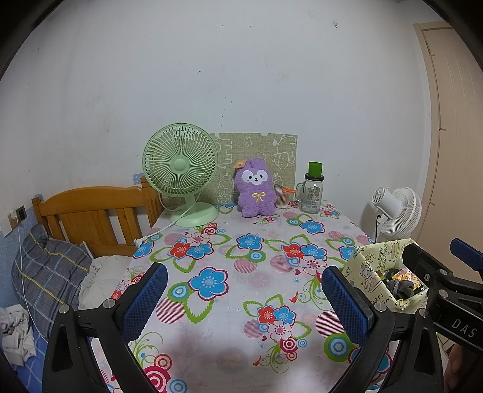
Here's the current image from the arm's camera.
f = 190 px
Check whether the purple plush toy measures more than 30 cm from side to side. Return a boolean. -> false
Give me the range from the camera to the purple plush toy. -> 62.8 cm
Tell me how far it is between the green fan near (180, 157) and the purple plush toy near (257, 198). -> 29.1 cm
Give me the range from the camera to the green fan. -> 45.4 cm
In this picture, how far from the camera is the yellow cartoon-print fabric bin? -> 31.2 cm
